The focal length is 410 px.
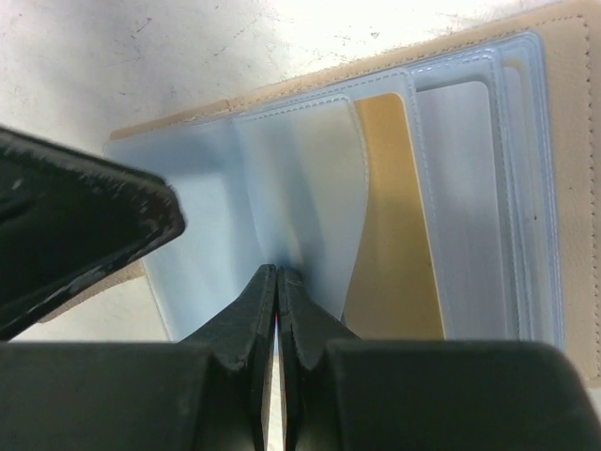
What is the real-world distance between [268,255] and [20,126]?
13.3 centimetres

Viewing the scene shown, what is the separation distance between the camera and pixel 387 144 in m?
0.122

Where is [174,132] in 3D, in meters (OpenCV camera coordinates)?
(-0.047, -0.034, 0.149)

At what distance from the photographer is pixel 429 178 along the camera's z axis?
0.120m

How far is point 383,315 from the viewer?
5.55 inches

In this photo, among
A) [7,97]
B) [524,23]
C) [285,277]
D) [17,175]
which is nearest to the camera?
[17,175]

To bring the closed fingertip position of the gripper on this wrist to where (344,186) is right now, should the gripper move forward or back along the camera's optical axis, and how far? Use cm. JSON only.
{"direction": "back", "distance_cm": 1.8}

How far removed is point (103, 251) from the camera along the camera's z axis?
0.094 m

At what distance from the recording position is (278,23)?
123 millimetres

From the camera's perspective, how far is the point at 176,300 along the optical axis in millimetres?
173

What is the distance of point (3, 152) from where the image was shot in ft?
0.259

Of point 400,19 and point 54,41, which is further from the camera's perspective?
point 54,41

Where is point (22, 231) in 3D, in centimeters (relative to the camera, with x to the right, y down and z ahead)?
(-5.9, 0.1, 8.3)

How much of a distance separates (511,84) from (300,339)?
3.28 inches

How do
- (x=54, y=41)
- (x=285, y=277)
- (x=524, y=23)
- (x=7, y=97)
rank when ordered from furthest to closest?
(x=7, y=97) > (x=54, y=41) > (x=285, y=277) > (x=524, y=23)

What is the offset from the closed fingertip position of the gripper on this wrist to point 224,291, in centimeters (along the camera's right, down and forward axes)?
(-2.2, 0.9, 1.5)

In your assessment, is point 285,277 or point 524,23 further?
point 285,277

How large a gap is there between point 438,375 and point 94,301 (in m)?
0.208

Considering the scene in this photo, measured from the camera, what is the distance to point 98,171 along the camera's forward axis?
3.58 inches

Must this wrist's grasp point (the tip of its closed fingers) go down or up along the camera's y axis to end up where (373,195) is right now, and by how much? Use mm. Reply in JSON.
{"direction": "up", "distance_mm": 27}

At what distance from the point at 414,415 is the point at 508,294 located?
4.27 inches

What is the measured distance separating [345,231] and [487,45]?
0.066 meters

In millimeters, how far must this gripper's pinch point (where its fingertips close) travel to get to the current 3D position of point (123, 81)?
93

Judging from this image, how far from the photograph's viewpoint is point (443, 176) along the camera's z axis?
11.9cm

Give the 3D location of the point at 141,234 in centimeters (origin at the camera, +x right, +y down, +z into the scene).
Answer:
(-3.9, 0.2, 9.9)

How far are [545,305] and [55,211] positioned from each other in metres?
0.132
